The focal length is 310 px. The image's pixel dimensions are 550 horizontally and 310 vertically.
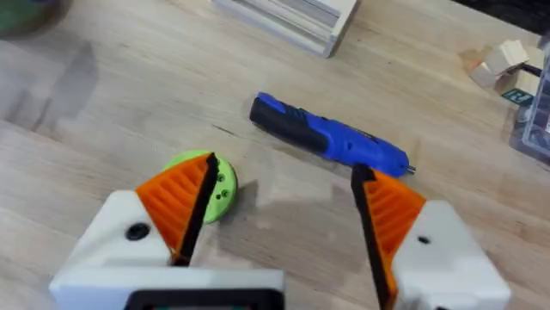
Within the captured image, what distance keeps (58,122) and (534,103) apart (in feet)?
1.985

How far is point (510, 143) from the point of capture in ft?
1.398

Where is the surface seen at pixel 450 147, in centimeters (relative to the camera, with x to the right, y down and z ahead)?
(22.9, -0.3, 41.9)

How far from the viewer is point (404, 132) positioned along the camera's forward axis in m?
0.419

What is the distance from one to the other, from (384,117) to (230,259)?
0.267 metres

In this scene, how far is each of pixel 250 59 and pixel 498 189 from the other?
14.54 inches

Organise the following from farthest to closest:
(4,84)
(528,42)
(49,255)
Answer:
1. (528,42)
2. (4,84)
3. (49,255)

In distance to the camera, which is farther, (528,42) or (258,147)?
(528,42)

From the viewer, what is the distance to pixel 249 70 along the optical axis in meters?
0.421

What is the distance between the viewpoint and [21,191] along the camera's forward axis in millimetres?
365

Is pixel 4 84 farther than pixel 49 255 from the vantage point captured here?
Yes

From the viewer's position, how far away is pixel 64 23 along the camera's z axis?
1.358ft

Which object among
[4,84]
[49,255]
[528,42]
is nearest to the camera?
[49,255]

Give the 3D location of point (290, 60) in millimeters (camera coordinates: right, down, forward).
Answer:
(15, -122, 428)

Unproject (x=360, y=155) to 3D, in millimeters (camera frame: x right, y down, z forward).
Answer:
(95, 6, 364)

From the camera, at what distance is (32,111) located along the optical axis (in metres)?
0.386

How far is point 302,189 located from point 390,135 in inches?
5.47

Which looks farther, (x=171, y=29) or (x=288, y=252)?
(x=171, y=29)

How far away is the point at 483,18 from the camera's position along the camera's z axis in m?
0.468

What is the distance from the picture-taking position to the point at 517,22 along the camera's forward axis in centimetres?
152.6

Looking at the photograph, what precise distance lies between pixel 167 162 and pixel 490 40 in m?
0.486

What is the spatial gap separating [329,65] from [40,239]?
0.411m

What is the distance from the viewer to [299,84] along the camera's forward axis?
0.422 m
